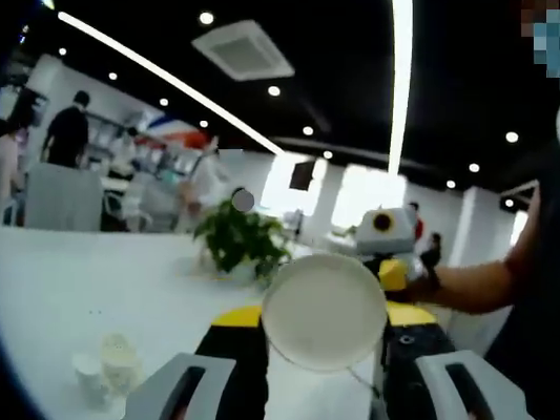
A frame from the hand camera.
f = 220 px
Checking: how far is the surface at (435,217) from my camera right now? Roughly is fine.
around 14ft
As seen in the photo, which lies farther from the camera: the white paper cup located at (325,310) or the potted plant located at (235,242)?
the potted plant
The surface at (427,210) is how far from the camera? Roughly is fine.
around 15ft
